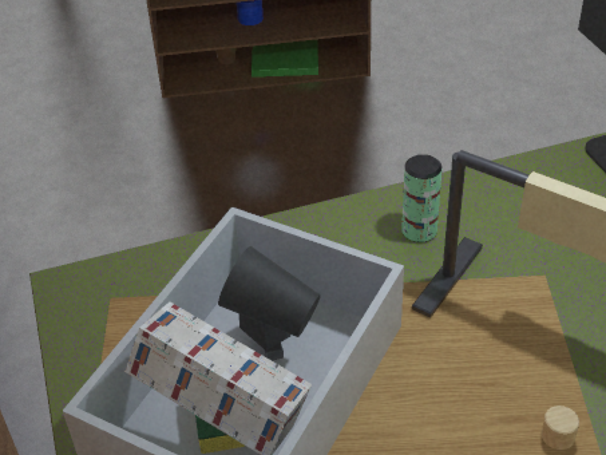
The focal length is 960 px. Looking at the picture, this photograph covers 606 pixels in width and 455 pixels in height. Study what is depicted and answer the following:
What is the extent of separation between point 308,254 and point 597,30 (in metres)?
0.667

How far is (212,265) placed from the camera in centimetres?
132.0

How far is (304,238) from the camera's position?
1.297m

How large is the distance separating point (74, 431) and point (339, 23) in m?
1.955

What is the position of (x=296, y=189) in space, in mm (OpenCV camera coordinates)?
(-18, -101, 2564)

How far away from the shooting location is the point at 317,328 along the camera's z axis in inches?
52.54

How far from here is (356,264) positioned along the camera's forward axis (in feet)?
4.196

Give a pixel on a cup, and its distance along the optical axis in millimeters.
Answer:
(268, 293), 1198 millimeters

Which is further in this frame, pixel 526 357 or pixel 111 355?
pixel 526 357

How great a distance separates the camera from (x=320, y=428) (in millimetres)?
1134

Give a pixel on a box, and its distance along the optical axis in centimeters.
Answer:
[217,379], 108.1 centimeters

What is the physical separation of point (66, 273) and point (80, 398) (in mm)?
350

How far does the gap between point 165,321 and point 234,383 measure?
0.380 feet

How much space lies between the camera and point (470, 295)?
137.3 centimetres

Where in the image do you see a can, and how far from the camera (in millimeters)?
(422, 197), 1385 millimeters

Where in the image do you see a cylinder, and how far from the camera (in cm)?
(559, 427), 116.9 cm

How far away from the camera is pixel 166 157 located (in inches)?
105.52

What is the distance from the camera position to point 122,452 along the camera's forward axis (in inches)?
43.38

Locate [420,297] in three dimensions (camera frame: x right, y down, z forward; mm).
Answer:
(164, 98, 1357)
